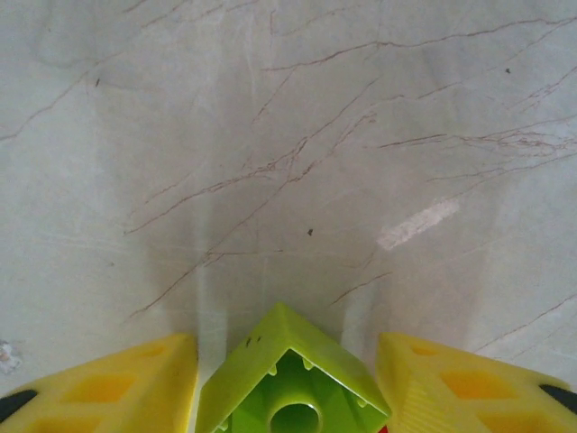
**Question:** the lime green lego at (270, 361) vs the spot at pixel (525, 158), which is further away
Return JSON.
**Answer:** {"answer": "spot at pixel (525, 158)"}

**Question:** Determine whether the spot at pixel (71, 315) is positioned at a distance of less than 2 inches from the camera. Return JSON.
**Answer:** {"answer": false}

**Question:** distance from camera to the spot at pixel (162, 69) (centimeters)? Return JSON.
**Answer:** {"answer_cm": 7.8}

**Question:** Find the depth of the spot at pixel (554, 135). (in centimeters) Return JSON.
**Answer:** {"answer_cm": 9.3}

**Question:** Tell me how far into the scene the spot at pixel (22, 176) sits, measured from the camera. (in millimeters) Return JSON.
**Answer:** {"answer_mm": 79}

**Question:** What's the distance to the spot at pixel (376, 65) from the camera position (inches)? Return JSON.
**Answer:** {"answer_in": 3.3}

